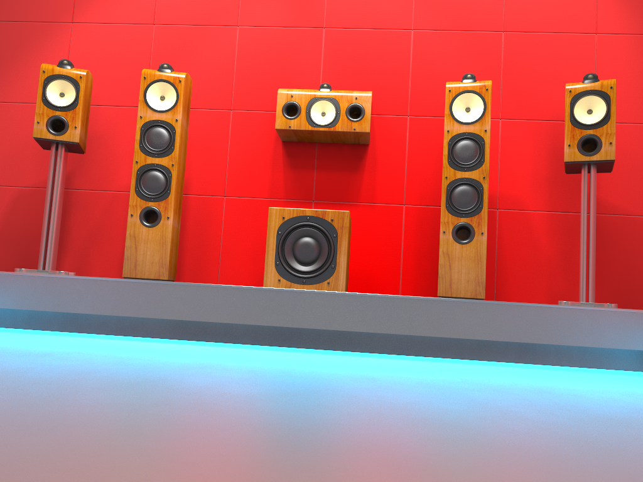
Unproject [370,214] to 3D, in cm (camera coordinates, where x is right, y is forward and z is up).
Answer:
(27, 305, 15)

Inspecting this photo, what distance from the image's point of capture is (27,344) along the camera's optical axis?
1.95 meters

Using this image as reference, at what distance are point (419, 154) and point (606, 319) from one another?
1.33 m

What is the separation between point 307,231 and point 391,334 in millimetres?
576

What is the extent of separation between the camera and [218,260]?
3088 millimetres

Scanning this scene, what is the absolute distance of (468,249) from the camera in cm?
246

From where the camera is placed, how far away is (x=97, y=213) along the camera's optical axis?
317 centimetres

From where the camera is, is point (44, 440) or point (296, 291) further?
point (296, 291)

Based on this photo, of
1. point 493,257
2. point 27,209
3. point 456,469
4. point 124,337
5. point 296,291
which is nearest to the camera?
point 456,469

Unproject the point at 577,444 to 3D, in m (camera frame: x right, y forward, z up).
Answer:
(0.45, 0.99, -0.36)

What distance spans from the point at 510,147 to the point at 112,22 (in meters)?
2.41

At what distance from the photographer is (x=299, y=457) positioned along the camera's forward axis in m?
0.81

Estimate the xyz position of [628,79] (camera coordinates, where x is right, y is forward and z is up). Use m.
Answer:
(1.66, 3.01, 0.88)

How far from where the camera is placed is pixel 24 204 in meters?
3.21

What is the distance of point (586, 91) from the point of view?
2484 mm

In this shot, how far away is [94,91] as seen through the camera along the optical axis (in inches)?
128

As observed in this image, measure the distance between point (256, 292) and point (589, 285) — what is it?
56.7 inches

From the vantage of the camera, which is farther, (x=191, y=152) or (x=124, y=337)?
(x=191, y=152)

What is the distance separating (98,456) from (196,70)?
2.80m

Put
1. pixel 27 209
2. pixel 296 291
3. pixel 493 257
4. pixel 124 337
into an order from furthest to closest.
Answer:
pixel 27 209 > pixel 493 257 > pixel 124 337 > pixel 296 291

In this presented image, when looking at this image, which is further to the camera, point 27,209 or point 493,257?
point 27,209

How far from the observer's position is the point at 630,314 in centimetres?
214

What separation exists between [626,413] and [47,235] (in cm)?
249
